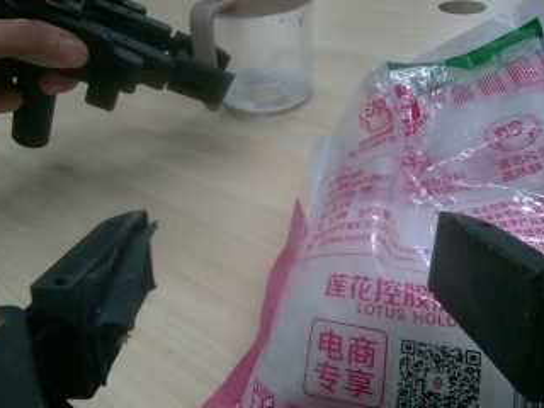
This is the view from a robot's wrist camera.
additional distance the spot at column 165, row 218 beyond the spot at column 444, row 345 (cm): 11.1
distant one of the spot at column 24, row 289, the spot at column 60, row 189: spot at column 60, row 189
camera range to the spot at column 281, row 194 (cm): 23.2
